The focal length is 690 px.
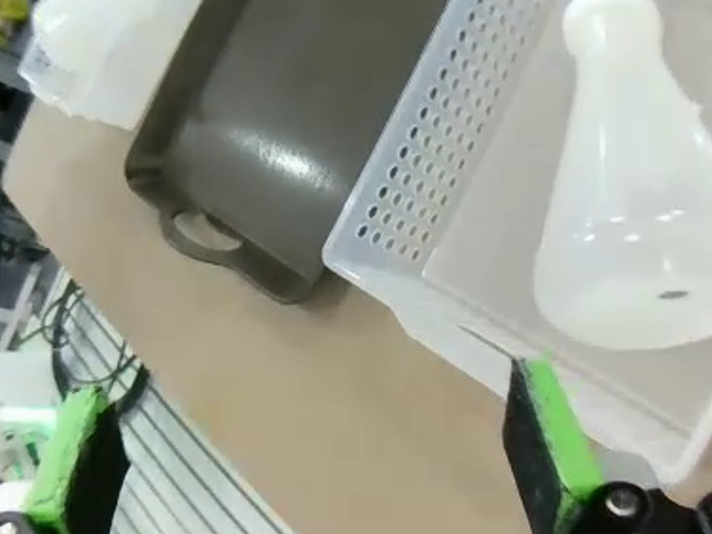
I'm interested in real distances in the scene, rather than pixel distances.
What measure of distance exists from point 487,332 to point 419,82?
13.7cm

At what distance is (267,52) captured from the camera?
1.821ft

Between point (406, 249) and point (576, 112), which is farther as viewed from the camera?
point (406, 249)

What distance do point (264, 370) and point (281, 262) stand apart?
0.078 m

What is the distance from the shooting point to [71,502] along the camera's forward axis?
0.106 meters

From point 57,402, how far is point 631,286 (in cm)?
82.8

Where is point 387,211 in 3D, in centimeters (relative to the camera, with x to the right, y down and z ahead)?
(1.7, -3.0, 37.3)

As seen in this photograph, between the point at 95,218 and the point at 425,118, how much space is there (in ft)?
1.440

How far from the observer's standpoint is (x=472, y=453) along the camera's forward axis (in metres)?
0.371

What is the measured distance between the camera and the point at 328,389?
0.442 metres

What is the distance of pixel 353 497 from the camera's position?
1.349 ft

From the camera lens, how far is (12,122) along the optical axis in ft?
8.116

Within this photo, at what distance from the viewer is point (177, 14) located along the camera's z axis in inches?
24.90

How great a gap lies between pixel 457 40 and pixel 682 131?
0.136m

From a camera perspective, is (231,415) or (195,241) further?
(195,241)

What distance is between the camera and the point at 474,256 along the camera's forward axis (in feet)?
1.288

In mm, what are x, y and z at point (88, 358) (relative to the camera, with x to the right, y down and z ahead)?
(-363, 128, 883)

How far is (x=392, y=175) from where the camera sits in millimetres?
366

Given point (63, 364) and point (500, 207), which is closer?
point (500, 207)

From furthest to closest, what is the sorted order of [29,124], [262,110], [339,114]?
[29,124], [262,110], [339,114]

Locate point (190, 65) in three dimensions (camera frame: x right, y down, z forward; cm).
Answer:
(-15.0, -18.4, 59.8)

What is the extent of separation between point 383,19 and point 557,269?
27.8cm

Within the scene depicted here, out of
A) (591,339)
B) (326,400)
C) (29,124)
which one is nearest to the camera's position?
(591,339)
